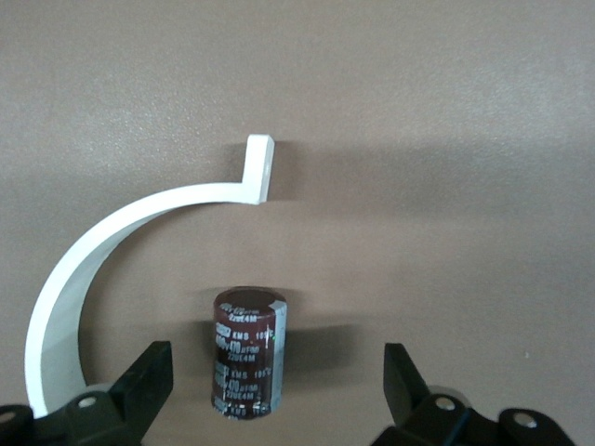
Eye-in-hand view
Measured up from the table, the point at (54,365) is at 1.9 cm.
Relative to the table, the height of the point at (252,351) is 2.8 cm.
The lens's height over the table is 15.5 cm.
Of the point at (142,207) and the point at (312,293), the point at (142,207) is higher.
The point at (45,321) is 2.5 cm above the table.
